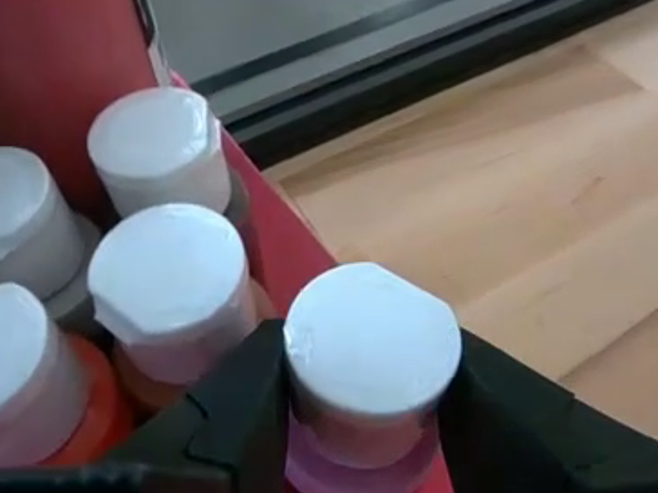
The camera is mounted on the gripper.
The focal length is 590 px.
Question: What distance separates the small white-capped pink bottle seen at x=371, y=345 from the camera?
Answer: Roughly 88 mm.

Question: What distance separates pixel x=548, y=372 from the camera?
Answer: Roughly 193 mm.

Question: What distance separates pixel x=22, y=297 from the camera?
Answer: Roughly 93 mm.

